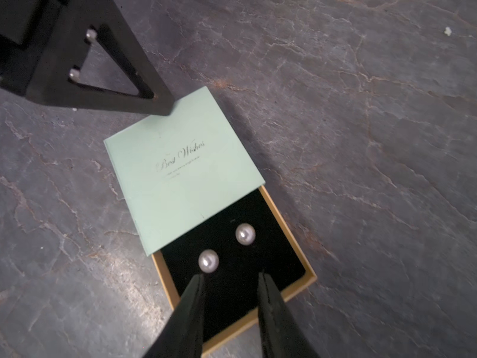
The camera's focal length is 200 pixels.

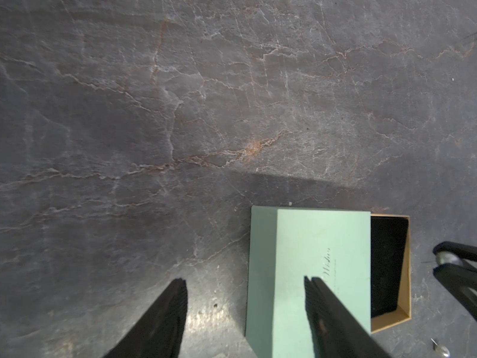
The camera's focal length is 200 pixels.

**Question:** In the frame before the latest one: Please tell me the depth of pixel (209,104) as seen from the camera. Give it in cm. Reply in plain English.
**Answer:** Pixel (209,104) is at a depth of 15.5 cm.

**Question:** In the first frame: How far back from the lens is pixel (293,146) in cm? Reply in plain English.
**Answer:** The photo places pixel (293,146) at a depth of 18.3 cm.

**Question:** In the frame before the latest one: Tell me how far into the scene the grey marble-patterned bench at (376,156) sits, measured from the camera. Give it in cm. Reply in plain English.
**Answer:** The scene depth at the grey marble-patterned bench at (376,156) is 17.9 cm.

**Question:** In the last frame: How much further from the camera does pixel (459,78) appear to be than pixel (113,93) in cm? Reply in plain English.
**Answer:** The distance from the camera to pixel (459,78) minus the distance to pixel (113,93) comes out to 21.0 cm.

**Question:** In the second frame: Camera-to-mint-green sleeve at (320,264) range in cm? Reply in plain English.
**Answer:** The z-distance from the camera to the mint-green sleeve at (320,264) is 13.6 cm.

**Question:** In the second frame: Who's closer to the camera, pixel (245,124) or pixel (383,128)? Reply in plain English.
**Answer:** From the camera's viewpoint, the closer of pixel (245,124) and pixel (383,128) is pixel (245,124).

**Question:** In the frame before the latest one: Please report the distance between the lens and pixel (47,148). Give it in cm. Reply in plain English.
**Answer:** Pixel (47,148) sits 18.8 cm from the camera.

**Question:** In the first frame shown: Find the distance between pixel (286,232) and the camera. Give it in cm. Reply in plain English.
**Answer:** Relative to the camera, pixel (286,232) sits at a depth of 13.9 cm.

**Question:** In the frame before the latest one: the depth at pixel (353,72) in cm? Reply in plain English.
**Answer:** In camera coordinates, pixel (353,72) has a depth of 20.2 cm.

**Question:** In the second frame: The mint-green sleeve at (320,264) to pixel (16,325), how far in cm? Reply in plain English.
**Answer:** The vector from the mint-green sleeve at (320,264) to pixel (16,325) has a length of 16.9 cm.

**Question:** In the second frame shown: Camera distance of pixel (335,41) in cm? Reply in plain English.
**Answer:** Seen from the camera, pixel (335,41) lies at a depth of 20.5 cm.

